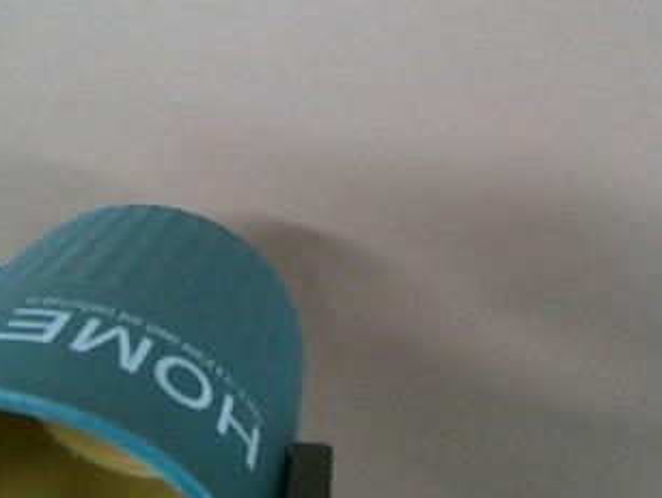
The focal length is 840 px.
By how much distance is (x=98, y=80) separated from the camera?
0.838ft

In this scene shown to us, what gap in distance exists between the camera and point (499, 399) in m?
0.270

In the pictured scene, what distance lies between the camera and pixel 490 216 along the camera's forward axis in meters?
0.255

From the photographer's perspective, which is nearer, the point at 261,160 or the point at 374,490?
the point at 261,160

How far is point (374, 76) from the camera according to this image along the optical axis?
0.247 meters

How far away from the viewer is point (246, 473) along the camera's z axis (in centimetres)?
12.5

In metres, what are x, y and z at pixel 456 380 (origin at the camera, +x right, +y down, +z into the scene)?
(0.040, 0.042, 0.269)

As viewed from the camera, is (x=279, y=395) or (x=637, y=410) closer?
(x=279, y=395)

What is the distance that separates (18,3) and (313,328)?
0.137 meters

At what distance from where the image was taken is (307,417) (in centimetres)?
27.8

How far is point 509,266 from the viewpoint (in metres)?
0.258

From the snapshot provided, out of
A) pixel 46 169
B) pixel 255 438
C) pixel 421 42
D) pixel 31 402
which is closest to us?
pixel 31 402

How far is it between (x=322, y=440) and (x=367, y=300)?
1.99 inches

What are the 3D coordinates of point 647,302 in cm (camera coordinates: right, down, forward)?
(9.8, 1.6, 25.7)

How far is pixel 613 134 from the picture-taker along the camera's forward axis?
0.803 feet

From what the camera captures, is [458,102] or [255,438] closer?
[255,438]

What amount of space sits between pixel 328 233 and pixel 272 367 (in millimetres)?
113

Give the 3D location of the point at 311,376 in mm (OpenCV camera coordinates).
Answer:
(-6, 41, 275)

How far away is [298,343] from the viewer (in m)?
0.177

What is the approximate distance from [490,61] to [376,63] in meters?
0.034

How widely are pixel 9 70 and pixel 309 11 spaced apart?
0.096 m

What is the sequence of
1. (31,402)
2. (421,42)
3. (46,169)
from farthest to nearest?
(46,169)
(421,42)
(31,402)

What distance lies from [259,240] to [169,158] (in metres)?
0.038
